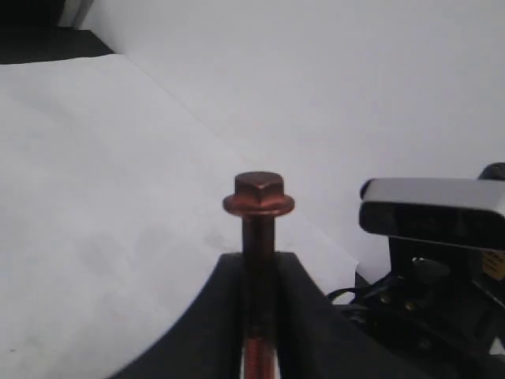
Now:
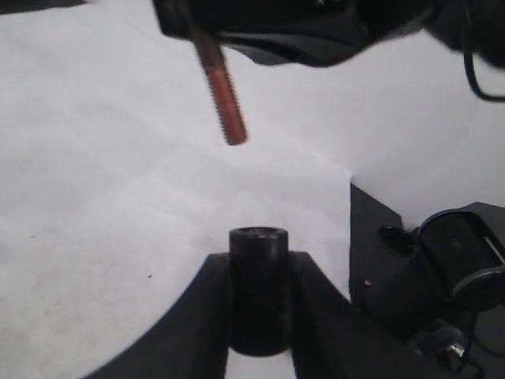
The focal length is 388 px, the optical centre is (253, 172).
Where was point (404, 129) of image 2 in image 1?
hidden
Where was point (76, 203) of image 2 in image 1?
[89, 306]
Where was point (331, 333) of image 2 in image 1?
on the gripper
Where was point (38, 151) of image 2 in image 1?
[57, 237]
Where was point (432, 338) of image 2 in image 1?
out of view
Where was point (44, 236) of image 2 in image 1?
[48, 353]
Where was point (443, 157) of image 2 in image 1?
hidden
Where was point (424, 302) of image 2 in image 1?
out of view
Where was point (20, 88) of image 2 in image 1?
[51, 154]
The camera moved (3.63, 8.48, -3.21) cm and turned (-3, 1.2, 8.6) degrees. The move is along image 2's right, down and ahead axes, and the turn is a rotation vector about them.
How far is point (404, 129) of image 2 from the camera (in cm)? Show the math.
In image 1: hidden, so can't triangulate
Estimated depth ≈ 65.5 cm
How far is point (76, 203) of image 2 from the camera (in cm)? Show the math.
In image 1: (89, 306)
Lens distortion: small
With the camera's turn undone = (89, 306) rotated by (3, -1.2, -8.6) degrees = (103, 308)
Shift in y = 308 − 203 = 105 px
Pixels from centre = 308 − 172 = 136 px
Depth = (focal length × move down − pixels from centre × move ahead) ÷ shift = (388 × 8.48 − 136 × (-3.21)) ÷ 105 = (3290.24 − (-436.56)) ÷ 105 = 3726.8 ÷ 105 = 35.5 cm
